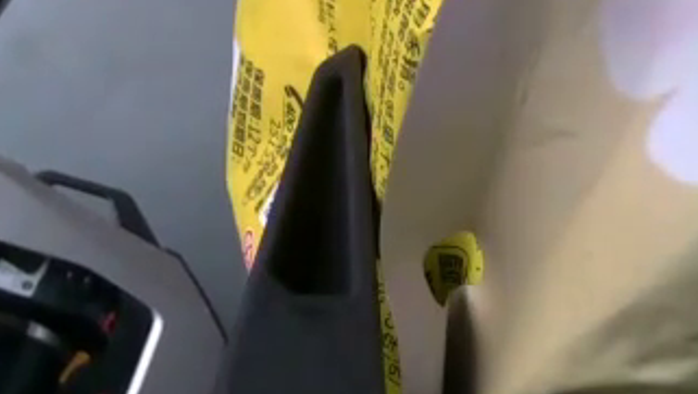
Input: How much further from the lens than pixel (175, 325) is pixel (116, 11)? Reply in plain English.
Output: From the viewpoint, pixel (116, 11) is farther than pixel (175, 325) by approximately 0.546 meters.
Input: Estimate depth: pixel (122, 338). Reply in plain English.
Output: From the viewpoint of this photo, pixel (122, 338) is 0.884 meters away.
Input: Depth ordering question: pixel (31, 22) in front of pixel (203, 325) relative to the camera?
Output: no
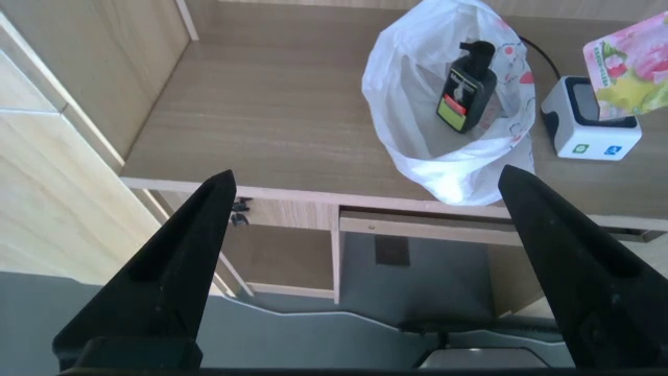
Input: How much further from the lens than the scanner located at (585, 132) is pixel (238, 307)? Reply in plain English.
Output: From the viewpoint, pixel (238, 307) is farther than the scanner located at (585, 132) by approximately 0.603 meters.
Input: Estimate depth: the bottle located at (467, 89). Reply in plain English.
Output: From the viewpoint of this photo, the bottle located at (467, 89) is 0.452 meters away.
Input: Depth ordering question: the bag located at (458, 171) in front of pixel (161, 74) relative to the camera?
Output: yes
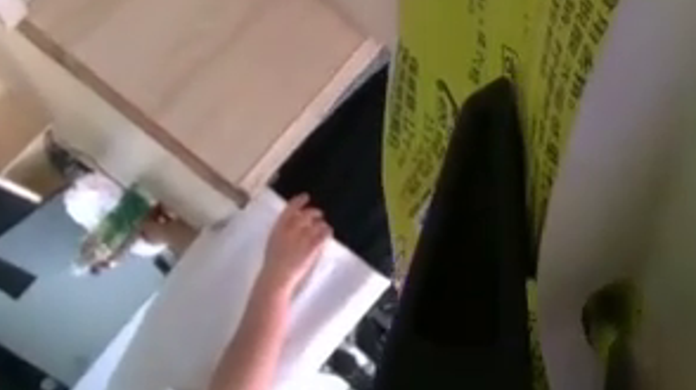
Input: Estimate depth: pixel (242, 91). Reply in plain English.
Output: From the viewpoint of this photo, pixel (242, 91) is 0.897 meters away.
